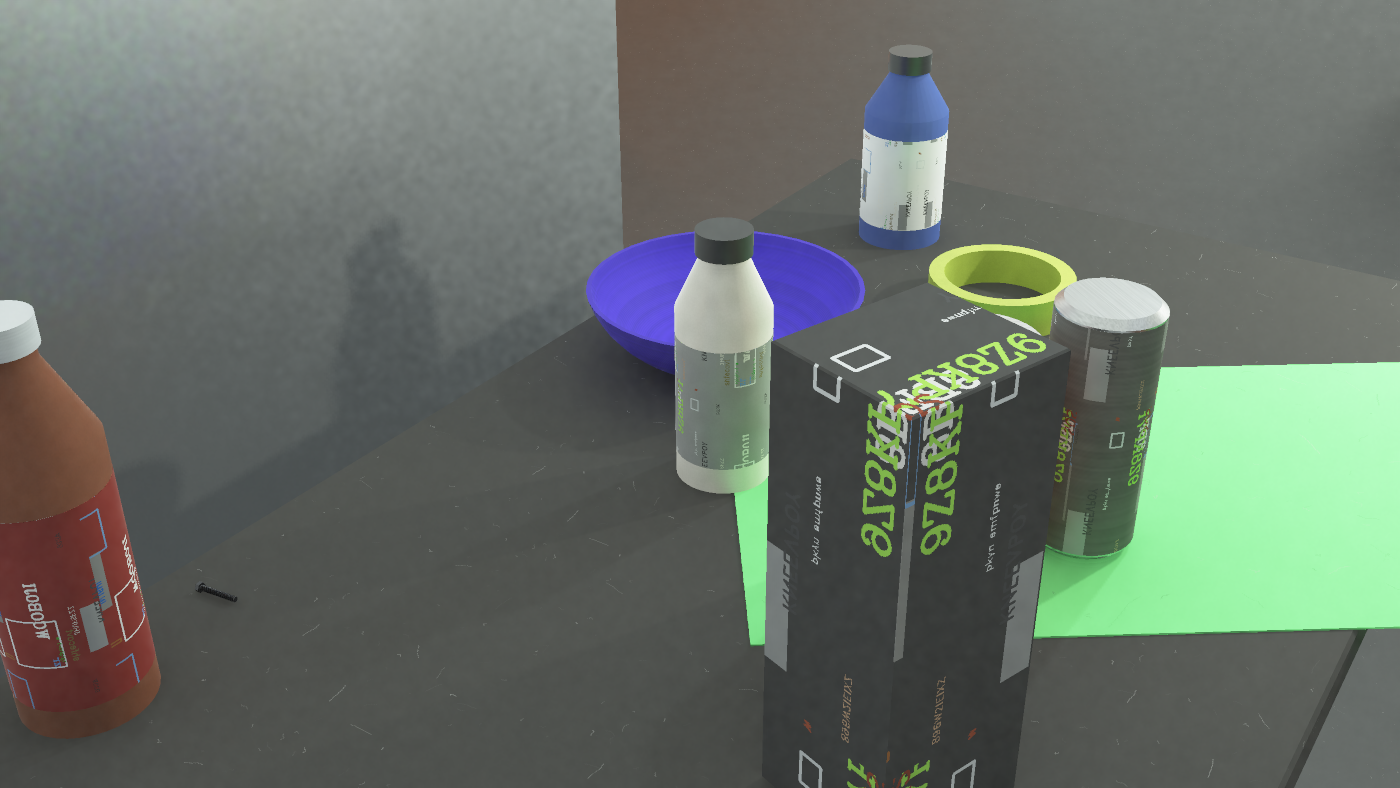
<question>Figure out whether the bolt seen at (215,592) or the bottle seen at (904,155) is nearer the camera.</question>
<answer>bolt</answer>
<question>Figure out whether the box seen at (906,543) or the can seen at (1104,411) is nearer the camera.</question>
<answer>box</answer>
<question>Figure out whether the surface at (461,174) or the surface at (1059,67) is nearer the camera.</question>
<answer>surface at (461,174)</answer>
<question>Figure out whether the surface at (817,286) or the surface at (582,41) is nearer the camera.</question>
<answer>surface at (817,286)</answer>
<question>Figure out whether the surface at (883,212) or the surface at (1132,533) is nearer the camera.</question>
<answer>surface at (1132,533)</answer>
